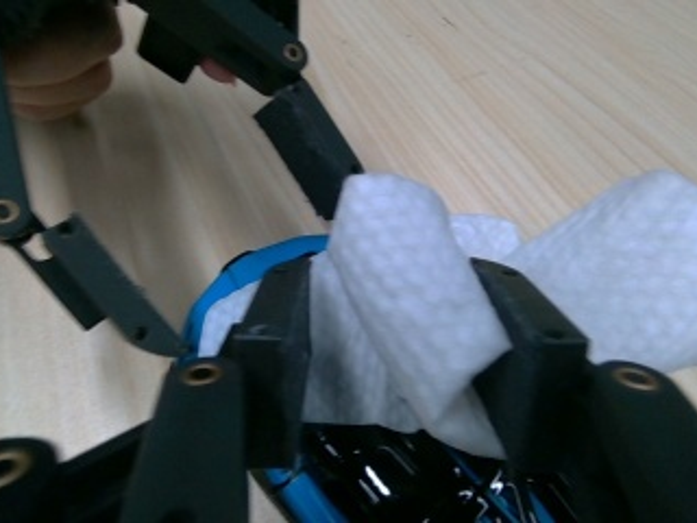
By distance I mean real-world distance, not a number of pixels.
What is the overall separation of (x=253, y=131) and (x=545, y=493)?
167mm

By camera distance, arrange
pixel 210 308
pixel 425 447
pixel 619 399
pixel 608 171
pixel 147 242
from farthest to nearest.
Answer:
pixel 608 171, pixel 147 242, pixel 210 308, pixel 425 447, pixel 619 399

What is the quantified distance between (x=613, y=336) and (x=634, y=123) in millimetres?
165

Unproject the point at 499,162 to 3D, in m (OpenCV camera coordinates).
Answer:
(0.062, -0.040, 0.193)

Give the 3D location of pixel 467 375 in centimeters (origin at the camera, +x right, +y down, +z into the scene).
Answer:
(1.9, 1.8, 7.6)

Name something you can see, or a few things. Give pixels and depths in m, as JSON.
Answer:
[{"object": "wipe", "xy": [404, 295], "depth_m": 0.077}]

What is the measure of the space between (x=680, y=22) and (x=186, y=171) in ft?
0.883

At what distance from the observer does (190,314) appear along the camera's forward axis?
127 mm

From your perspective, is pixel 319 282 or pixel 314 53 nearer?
pixel 319 282

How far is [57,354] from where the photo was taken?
143 millimetres

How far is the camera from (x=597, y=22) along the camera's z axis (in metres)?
0.253

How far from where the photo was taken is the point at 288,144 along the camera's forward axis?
143mm

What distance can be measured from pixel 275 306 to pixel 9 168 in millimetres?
67

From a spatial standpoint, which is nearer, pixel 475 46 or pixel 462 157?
pixel 462 157

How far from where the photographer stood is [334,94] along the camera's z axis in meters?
0.214

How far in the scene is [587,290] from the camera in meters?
0.088

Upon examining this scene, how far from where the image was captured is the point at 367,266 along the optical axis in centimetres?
7.8

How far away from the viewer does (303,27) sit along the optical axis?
0.798 ft
